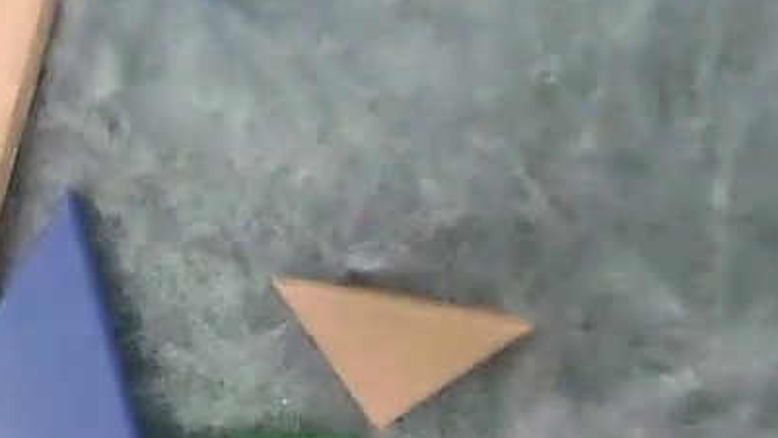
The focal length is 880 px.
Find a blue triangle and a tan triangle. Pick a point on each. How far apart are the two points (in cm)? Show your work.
Blue triangle: pixel (37, 392), depth ≈ 16.1 cm
Tan triangle: pixel (391, 345), depth ≈ 16.2 cm
Difference in the image plane ≈ 6.5 cm
Depth difference = 16.2 − 16.1 = 0.1 cm
Straight-line distance = √(difference in the image plane² + depth difference²) = √(6.5² + 0.1²) = 6.5 cm
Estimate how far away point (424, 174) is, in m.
0.16
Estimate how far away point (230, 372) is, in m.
0.17
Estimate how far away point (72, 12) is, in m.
0.16
